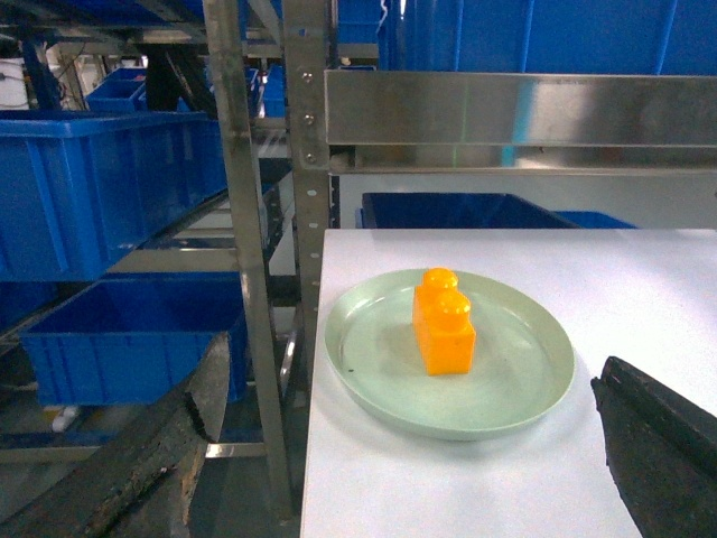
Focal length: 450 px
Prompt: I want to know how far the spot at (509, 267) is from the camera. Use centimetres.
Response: 47.9 cm

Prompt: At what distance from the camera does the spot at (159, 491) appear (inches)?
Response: 3.0 in

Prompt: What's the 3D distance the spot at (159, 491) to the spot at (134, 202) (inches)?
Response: 24.2 in

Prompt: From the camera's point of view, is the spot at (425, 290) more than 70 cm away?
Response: no

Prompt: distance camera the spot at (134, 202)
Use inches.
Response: 23.9 in

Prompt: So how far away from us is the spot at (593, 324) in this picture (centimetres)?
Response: 39.3 cm

